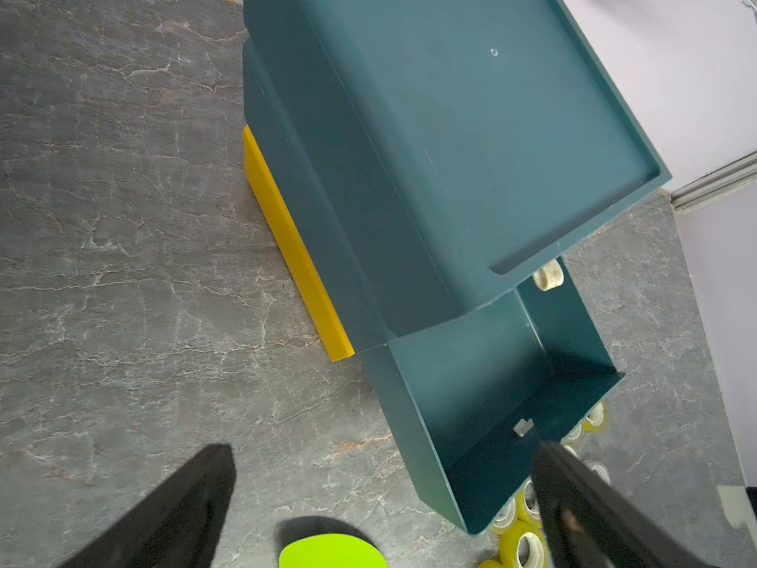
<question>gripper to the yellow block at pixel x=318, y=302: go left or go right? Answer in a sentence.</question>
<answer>For alignment with the yellow block at pixel x=318, y=302, the direction of travel is left.</answer>
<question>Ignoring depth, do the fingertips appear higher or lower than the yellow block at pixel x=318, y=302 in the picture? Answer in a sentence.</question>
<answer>The fingertips are lower in the picture.</answer>
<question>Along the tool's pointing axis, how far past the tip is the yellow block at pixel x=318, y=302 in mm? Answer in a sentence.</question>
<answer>Only counting the approach direction, the yellow block at pixel x=318, y=302 is forward of the fingertip plane by 168mm.</answer>
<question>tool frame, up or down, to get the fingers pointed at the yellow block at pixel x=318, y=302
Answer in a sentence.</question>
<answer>To aim directly at the yellow block at pixel x=318, y=302, the end effector must shift, in its own frame, down.</answer>
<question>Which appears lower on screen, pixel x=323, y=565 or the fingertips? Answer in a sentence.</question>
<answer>Pixel x=323, y=565 is lower in the photo.</answer>
